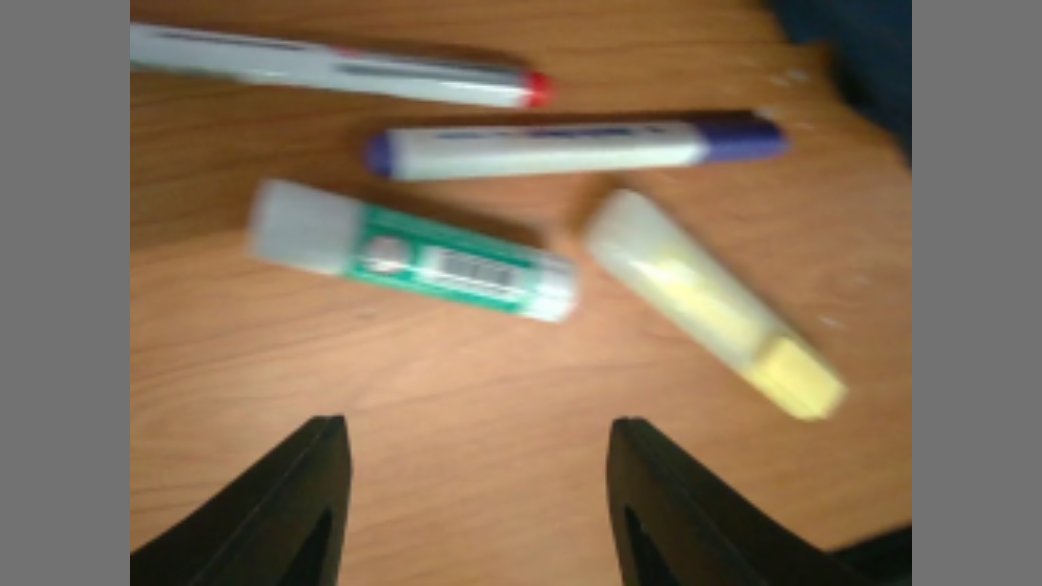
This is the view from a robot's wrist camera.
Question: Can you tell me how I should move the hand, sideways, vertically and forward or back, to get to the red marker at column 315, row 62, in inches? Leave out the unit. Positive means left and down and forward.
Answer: 1.5, -2.3, 2.3

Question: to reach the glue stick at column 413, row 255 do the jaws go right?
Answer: no

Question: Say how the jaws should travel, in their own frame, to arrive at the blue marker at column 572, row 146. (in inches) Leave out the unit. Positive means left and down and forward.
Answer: -1.0, -1.4, 2.8

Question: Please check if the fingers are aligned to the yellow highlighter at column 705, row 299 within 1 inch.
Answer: no

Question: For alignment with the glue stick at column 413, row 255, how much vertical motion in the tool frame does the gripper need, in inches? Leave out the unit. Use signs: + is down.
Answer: -0.6

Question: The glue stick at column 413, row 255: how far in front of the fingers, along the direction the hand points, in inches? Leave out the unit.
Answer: 1.9

